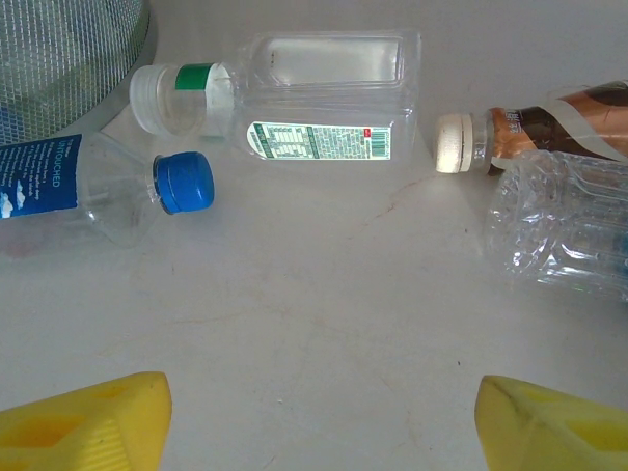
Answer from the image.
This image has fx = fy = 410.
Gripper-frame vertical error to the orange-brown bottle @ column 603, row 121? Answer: 3.9 centimetres up.
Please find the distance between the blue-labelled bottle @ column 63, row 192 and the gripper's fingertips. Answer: 16.0 centimetres.
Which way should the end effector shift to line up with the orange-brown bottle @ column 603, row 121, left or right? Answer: Right.
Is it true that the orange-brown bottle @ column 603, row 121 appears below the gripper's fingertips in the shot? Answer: No.
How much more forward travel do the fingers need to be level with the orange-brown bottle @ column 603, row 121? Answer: 13.4 centimetres.
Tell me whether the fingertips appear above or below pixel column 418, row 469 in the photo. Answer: Above.
